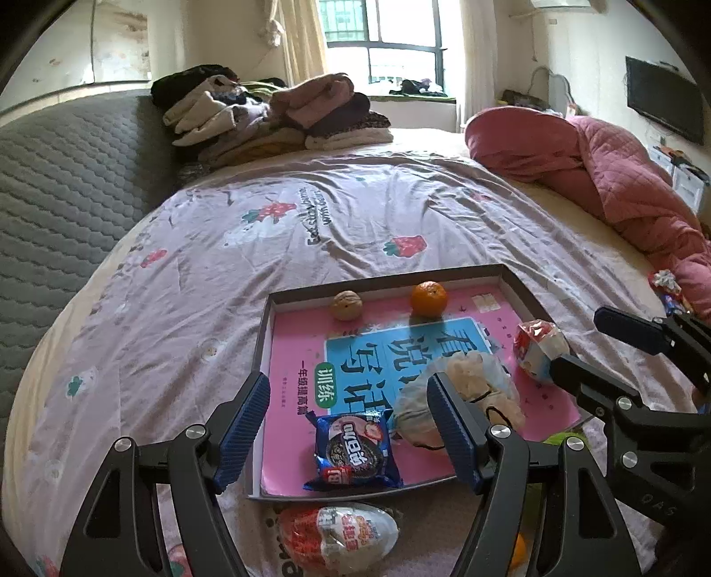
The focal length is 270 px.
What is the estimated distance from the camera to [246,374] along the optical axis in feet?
0.856

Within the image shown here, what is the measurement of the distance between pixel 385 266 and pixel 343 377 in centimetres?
18.6

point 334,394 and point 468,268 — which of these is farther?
point 468,268

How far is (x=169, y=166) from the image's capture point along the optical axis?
881 mm

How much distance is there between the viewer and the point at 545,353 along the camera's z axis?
0.189 m

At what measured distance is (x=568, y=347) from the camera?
191mm

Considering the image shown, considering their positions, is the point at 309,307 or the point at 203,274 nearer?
the point at 309,307

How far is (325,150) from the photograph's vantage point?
0.964m

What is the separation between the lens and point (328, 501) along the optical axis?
0.145 metres

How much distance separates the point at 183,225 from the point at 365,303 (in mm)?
492

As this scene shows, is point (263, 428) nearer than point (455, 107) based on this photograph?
Yes

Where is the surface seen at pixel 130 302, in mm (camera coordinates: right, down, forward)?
(-374, -4, 354)

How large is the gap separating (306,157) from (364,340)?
77.1cm

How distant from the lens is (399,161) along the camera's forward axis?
709 millimetres

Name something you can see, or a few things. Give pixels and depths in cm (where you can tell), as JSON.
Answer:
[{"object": "blue cookie packet", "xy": [353, 451], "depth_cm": 17.3}, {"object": "knotted plastic bag", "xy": [471, 391], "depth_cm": 17.8}, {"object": "pink quilt", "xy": [613, 178]}, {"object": "egg-shaped snack", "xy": [540, 351], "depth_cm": 19.2}, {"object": "walnut", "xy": [345, 306], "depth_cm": 29.3}, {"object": "shallow dark-rimmed tray", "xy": [262, 351], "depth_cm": 25.9}]

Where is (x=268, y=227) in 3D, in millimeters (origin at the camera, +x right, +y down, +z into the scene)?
(-153, -144, 479)

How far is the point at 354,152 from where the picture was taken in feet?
2.868

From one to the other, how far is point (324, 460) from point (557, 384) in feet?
0.501
